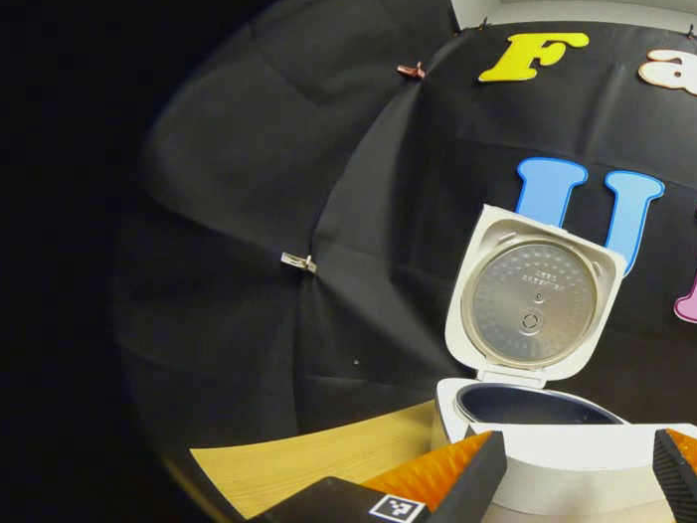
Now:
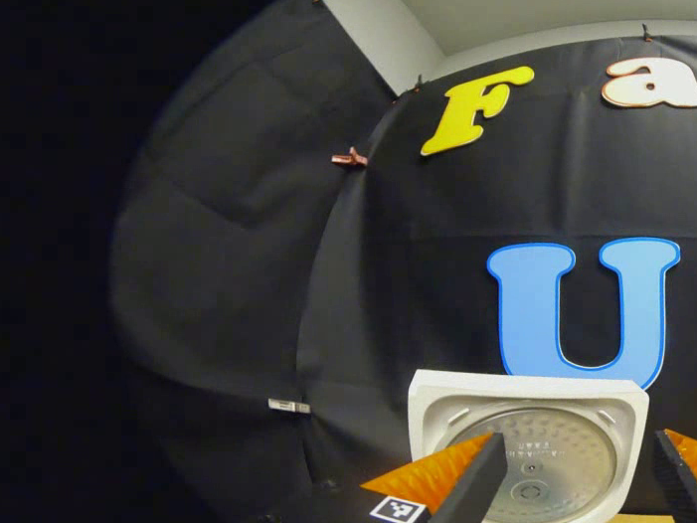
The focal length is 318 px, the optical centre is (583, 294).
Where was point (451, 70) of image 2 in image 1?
[513, 19]
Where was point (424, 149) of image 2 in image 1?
[481, 76]
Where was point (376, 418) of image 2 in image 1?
[374, 285]
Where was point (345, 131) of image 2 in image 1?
[414, 49]
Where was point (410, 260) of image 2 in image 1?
[448, 157]
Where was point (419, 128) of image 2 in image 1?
[479, 60]
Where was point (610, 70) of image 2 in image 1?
[651, 54]
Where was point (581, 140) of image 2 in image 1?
[612, 99]
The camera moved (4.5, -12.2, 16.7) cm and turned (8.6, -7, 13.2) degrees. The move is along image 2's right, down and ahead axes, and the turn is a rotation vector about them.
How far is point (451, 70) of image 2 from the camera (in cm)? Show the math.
Same point in image 1: (513, 19)
Lens distortion: too large to triangulate
Estimated depth: about 76.5 cm
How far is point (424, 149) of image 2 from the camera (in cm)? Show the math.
Same point in image 1: (481, 76)
Lens distortion: too large to triangulate
Estimated depth: about 66.0 cm
